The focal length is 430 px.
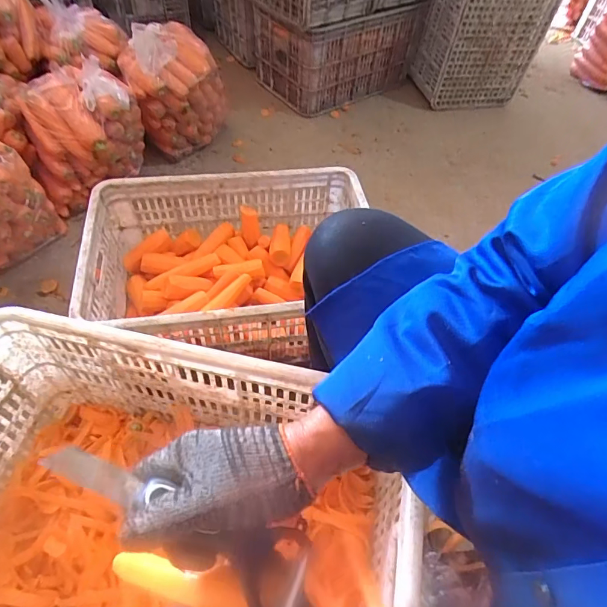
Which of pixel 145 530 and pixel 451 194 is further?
pixel 451 194

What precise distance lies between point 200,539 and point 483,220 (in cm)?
114.6

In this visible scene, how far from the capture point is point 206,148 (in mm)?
1367

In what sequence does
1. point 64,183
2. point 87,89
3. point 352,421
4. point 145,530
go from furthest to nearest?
point 64,183 → point 87,89 → point 352,421 → point 145,530

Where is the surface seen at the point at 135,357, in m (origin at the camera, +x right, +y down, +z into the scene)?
(-0.235, 0.075, 0.602)

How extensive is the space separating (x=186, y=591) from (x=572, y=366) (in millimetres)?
300

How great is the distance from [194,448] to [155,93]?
114.3cm

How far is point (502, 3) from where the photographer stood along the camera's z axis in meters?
1.352

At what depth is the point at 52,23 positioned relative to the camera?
1236mm

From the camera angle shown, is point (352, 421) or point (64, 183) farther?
point (64, 183)

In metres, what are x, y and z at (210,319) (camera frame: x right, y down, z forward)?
(-0.143, 0.024, 0.662)

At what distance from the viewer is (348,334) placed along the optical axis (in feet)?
1.533

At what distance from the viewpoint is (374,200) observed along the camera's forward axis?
1.257m

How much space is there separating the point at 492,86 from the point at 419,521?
167.6 centimetres

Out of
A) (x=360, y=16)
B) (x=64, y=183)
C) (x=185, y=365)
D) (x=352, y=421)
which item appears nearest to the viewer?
(x=352, y=421)

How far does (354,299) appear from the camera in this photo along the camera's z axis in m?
0.442

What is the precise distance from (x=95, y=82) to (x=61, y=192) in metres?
0.294

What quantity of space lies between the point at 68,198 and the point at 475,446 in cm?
119.8

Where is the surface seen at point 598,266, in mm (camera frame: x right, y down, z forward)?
(128, -16, 184)

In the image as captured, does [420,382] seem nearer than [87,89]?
Yes

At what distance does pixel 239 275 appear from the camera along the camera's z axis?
0.838 metres

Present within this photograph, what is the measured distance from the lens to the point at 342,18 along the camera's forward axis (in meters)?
1.404

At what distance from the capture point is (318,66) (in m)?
1.483
